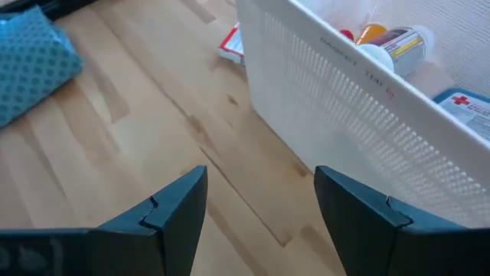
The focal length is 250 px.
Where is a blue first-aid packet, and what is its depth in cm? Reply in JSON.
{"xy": [41, 62], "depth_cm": 37.3}
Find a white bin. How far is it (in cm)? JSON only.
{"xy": [356, 122], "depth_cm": 18.1}
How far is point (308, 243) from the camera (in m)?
0.29
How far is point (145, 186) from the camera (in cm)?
32.4
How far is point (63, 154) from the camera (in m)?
0.35
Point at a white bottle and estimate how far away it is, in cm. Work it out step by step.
Pixel: (400, 49)
Edges: (390, 30), (411, 71)
Apparent span = sqrt((411 - 390)**2 + (71 - 30)**2) = 46 px
True span ~ 5.8 cm
Depth = focal length * true span / apparent span = 250 * 5.8 / 46 = 31.5 cm
